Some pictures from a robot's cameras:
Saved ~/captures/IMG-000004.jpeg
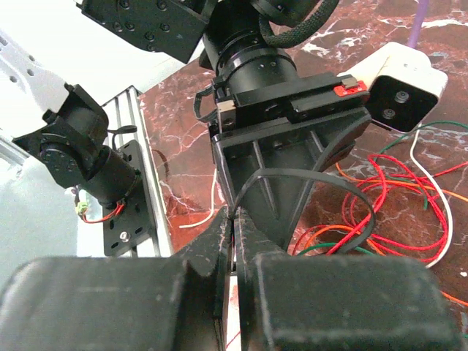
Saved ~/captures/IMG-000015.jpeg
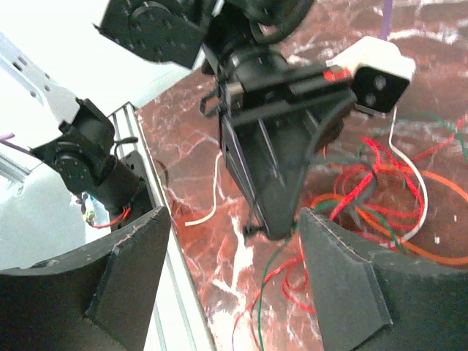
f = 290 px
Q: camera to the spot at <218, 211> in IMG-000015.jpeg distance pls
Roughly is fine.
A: Estimated at 13 in.
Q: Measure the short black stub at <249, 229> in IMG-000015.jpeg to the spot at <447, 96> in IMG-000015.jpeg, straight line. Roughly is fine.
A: Roughly 11 in in a straight line.
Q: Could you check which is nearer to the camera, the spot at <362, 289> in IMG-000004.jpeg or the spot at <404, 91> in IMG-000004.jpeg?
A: Looks like the spot at <362, 289> in IMG-000004.jpeg.
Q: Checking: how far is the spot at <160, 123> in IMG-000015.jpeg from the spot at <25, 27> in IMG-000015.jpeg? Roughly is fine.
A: I'd say 12 in.
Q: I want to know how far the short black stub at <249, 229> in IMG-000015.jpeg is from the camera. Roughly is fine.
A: Depth: 7 in.
